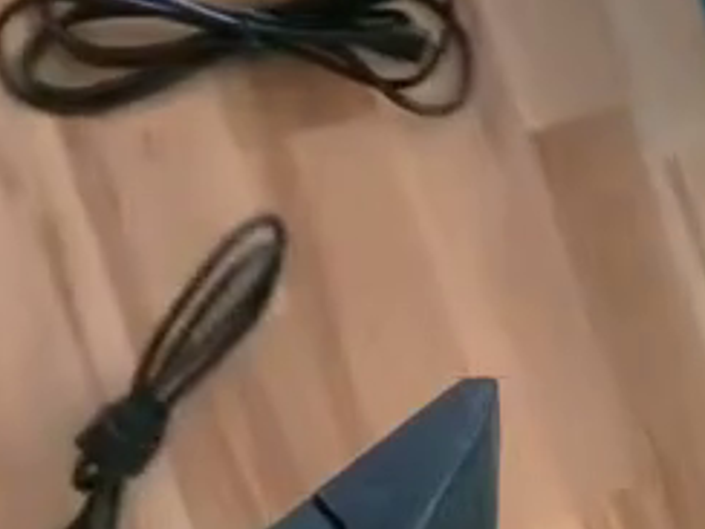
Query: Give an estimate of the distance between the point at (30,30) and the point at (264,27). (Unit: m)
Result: 0.064
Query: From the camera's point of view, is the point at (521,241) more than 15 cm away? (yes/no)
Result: Yes.
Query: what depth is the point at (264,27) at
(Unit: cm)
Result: 28.2
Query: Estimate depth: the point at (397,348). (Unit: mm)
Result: 288
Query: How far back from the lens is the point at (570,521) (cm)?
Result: 28.7
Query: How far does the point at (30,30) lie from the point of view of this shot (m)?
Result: 0.288
